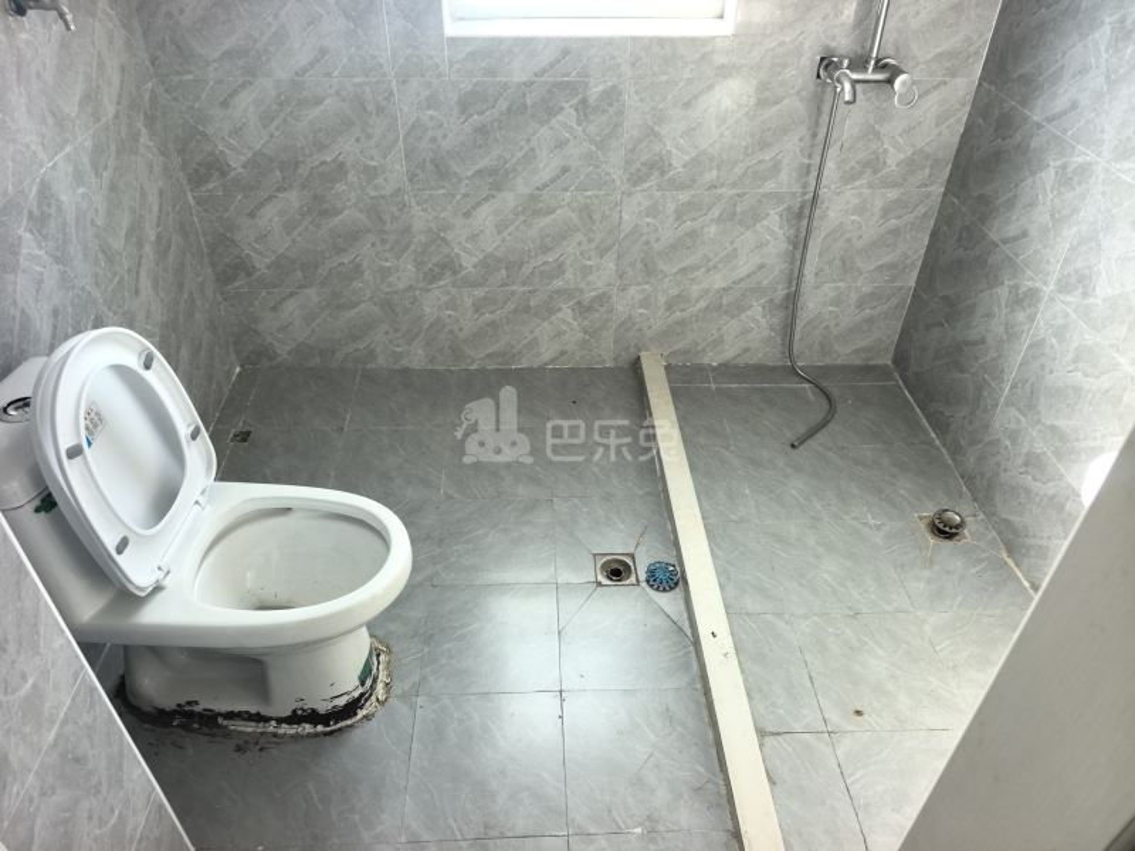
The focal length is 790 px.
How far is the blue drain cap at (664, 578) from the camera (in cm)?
184.8
